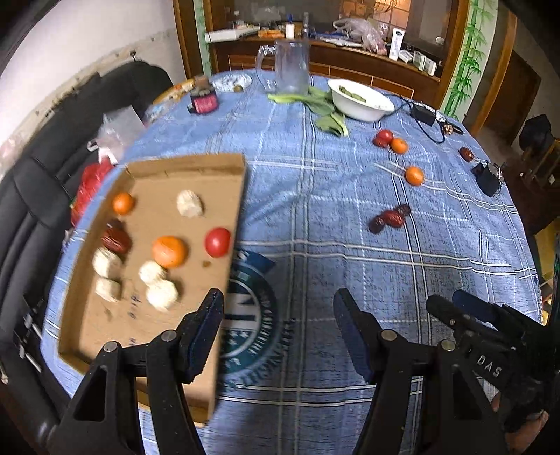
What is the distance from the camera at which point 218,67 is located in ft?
3.157

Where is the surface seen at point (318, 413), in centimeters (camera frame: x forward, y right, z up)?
(14.5, 3.6, -16.3)

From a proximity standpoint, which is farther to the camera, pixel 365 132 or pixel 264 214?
pixel 365 132

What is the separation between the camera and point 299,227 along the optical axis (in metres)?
0.253

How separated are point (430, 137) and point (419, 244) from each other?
1.047ft

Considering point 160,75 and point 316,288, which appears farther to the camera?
point 160,75

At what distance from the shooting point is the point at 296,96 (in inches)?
16.04

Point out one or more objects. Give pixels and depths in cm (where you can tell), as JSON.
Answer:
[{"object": "shallow cardboard tray", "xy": [196, 171], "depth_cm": 28.5}, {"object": "clear jug", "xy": [290, 64]}, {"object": "black sofa", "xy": [52, 168]}, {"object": "small red jar", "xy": [203, 101], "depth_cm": 37.8}, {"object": "tomato", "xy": [217, 242], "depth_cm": 21.1}]

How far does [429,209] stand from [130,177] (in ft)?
1.571

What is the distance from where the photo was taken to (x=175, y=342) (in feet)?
0.218

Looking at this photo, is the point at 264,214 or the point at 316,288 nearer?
the point at 316,288

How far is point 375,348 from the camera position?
64mm

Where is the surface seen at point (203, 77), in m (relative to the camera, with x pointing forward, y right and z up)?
(0.334, -0.157, 0.326)

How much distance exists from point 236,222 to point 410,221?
232 millimetres

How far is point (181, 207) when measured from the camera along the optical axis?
0.236m

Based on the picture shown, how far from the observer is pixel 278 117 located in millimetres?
385

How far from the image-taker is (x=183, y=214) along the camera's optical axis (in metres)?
0.239

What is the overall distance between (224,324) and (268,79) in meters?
0.619
